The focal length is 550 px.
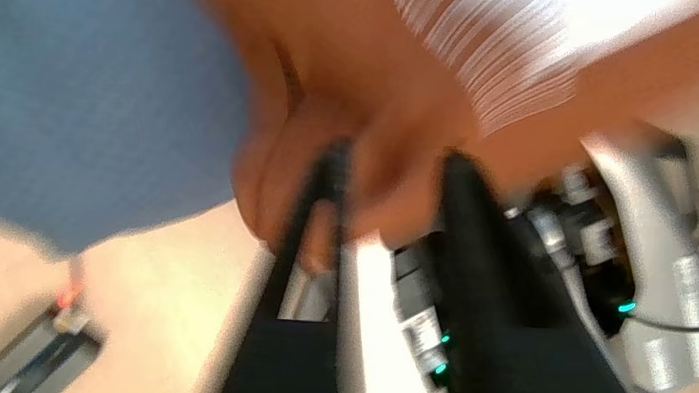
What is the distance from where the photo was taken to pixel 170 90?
0.782 ft

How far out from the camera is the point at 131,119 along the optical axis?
9.43 inches

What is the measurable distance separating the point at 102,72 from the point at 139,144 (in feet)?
0.117

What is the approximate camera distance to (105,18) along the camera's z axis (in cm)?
21.8

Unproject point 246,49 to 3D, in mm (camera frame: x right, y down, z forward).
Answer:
(-45, -65, 237)

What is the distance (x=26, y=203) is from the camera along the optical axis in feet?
0.846

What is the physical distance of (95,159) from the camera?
24.3 cm

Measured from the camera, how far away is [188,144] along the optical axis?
10.01 inches

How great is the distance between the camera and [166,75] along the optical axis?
9.24 inches

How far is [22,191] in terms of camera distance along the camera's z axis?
0.247m

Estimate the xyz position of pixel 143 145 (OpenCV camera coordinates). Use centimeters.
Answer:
(-9.4, -2.3, 24.7)

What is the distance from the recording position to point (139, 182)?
256 mm

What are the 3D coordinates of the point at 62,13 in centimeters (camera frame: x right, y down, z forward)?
(-11.4, -7.3, 21.3)
